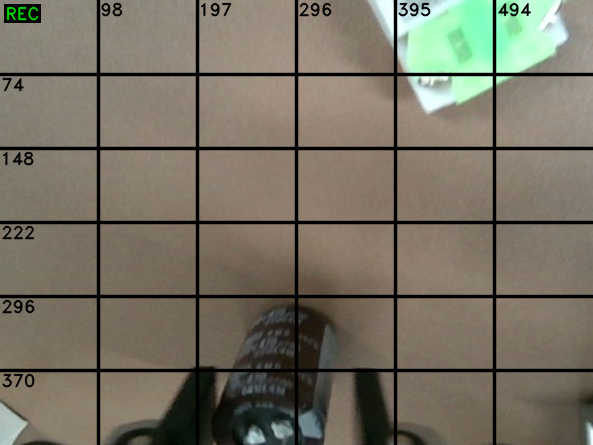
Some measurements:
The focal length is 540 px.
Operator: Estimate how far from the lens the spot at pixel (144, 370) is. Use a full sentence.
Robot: In this image, the depth of the spot at pixel (144, 370) is roughly 188 mm.
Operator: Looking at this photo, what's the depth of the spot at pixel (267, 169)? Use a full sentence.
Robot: In camera coordinates, the spot at pixel (267, 169) has a depth of 161 mm.
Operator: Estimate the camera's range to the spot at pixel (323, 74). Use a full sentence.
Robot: In this image, the depth of the spot at pixel (323, 74) is roughly 150 mm.
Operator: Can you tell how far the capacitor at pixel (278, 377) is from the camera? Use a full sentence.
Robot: From the lens, the capacitor at pixel (278, 377) is about 139 mm away.
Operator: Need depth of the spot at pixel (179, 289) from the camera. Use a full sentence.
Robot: The camera sees the spot at pixel (179, 289) at a depth of 177 mm.
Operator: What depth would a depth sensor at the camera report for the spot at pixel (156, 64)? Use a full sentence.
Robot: In camera coordinates, the spot at pixel (156, 64) has a depth of 155 mm.
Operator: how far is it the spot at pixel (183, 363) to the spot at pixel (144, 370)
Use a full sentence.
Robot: As the crow flies, the spot at pixel (183, 363) to the spot at pixel (144, 370) is 15 mm.
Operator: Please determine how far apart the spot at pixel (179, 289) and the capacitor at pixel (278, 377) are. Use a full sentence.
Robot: Going straight from the spot at pixel (179, 289) to the capacitor at pixel (278, 377) covers 53 mm.
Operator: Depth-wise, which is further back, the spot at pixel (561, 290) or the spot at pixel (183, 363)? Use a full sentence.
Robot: Measured from the camera, the farther of the spot at pixel (561, 290) and the spot at pixel (183, 363) is the spot at pixel (183, 363).
